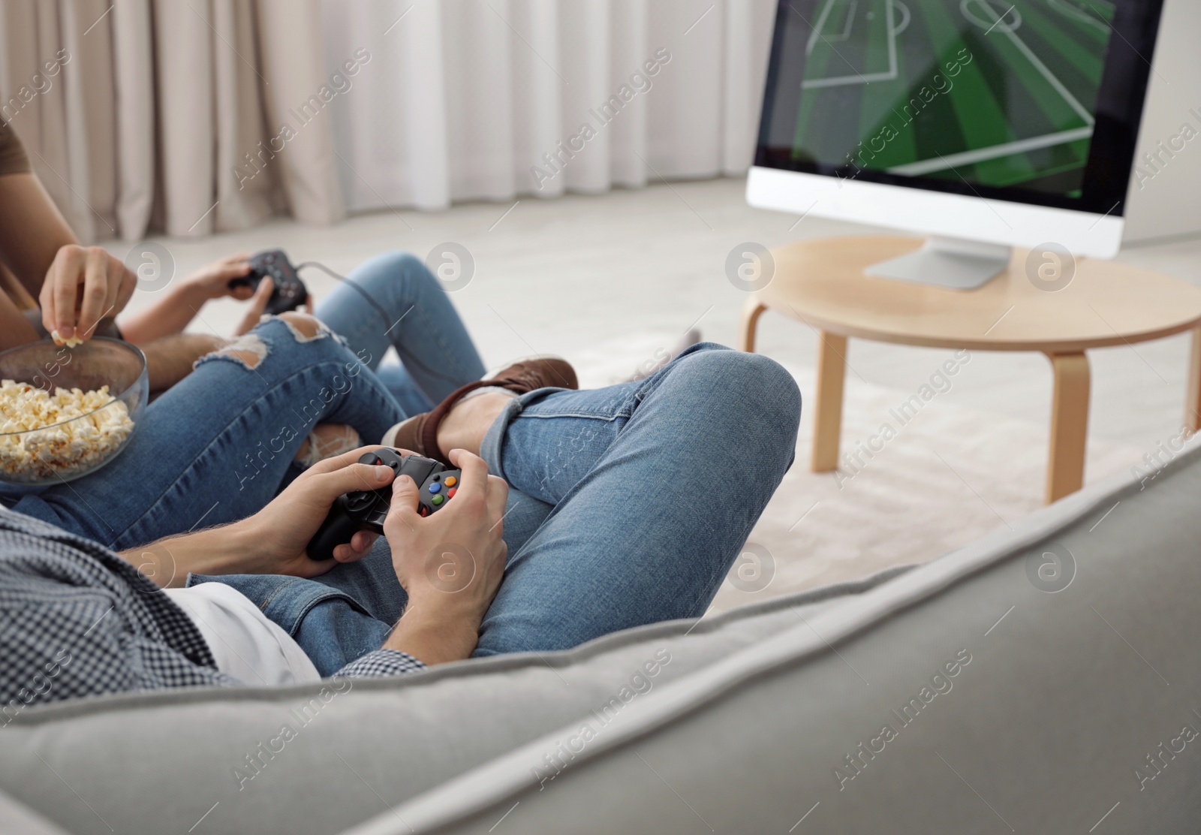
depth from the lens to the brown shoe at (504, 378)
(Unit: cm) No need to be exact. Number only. 165
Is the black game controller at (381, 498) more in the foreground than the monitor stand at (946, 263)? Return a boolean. True
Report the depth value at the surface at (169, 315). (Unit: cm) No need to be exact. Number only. 187
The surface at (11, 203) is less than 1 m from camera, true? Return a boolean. False
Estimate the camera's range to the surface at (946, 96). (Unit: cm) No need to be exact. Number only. 207
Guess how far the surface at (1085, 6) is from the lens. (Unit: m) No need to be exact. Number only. 1.93
